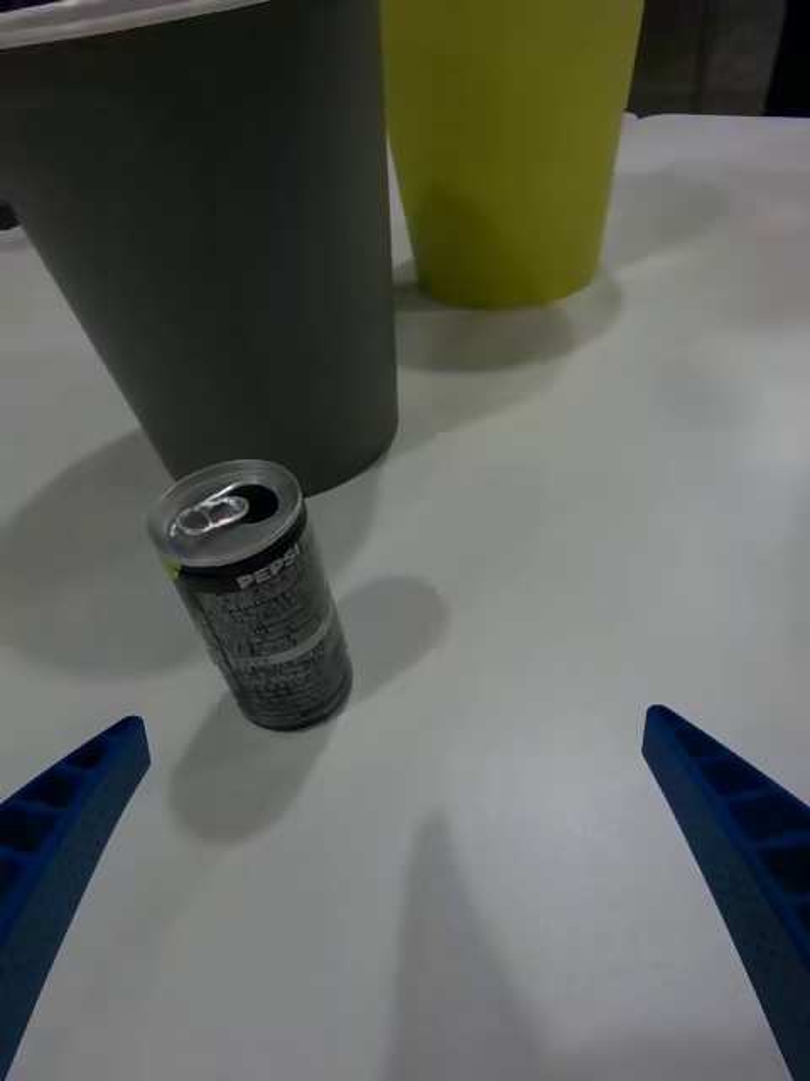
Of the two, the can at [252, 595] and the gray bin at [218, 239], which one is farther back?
the gray bin
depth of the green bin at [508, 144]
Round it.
43cm
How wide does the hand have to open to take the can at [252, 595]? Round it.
5cm
